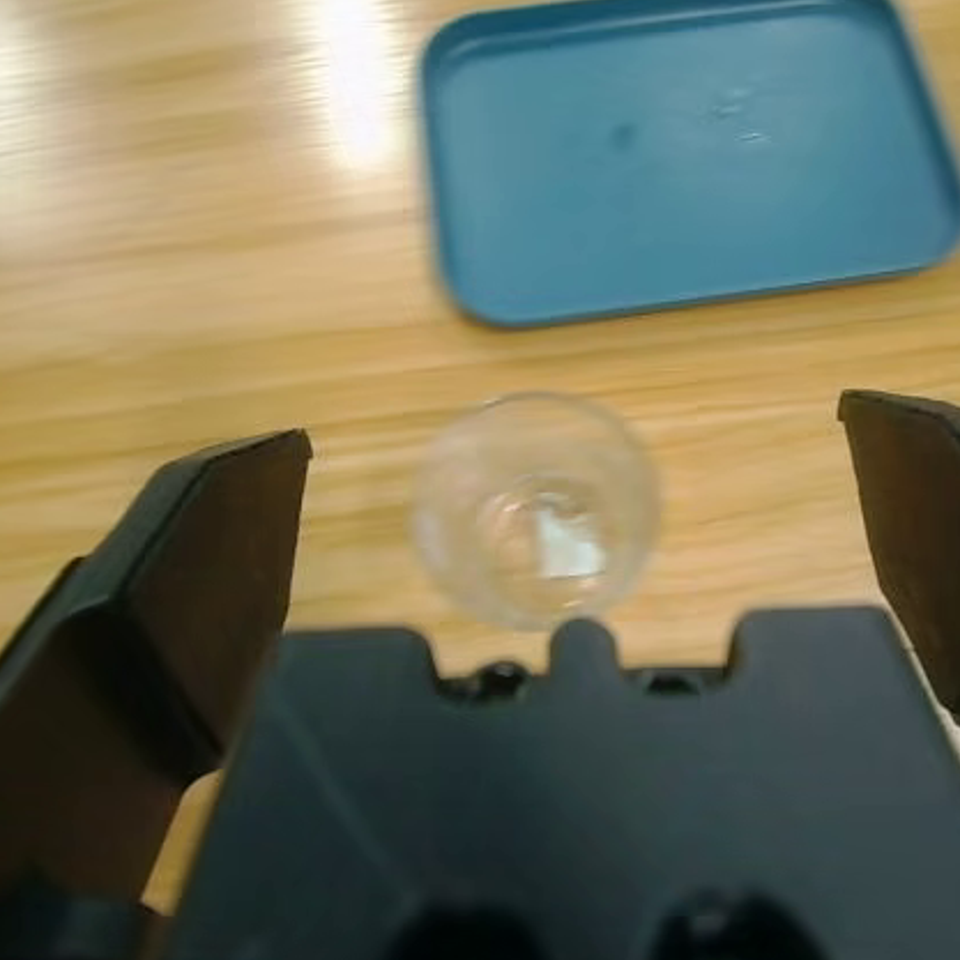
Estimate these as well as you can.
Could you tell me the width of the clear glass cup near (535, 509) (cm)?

9.7 cm

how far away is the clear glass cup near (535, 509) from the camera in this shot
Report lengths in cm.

27.5 cm

